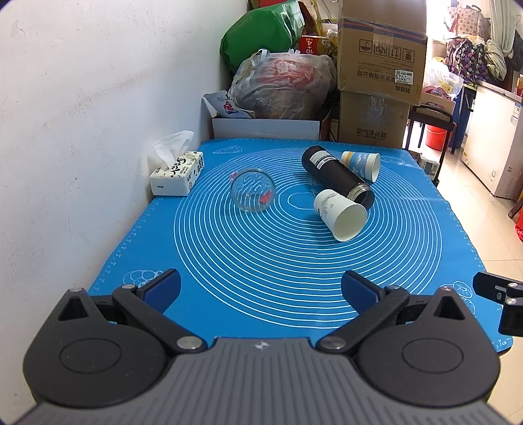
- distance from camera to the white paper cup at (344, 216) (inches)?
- 14.1 in.
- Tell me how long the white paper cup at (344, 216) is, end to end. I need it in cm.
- 9.4 cm.
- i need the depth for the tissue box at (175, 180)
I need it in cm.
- 49.0 cm.
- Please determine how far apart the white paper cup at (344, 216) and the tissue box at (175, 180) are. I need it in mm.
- 344 mm.
